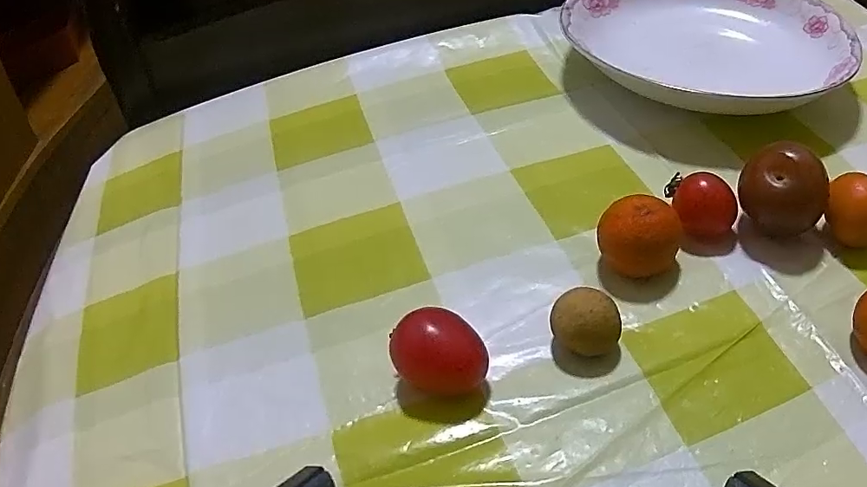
which is narrower irl: the brown round fruit at 585,320 or the dark plum?
A. the brown round fruit
B. the dark plum
A
quick one: in the image, would the brown round fruit at 585,320 go down or up to get to the dark plum?
A. up
B. down
A
What horizontal direction, left or right, takes the dark plum to the brown round fruit at 585,320 in this picture?
A. left
B. right
A
Compared to the dark plum, is the red tomato at 438,352 down or up on screen?
A. up
B. down
B
So in this shot, is the red tomato at 438,352 right or left of the dark plum?
A. left
B. right
A
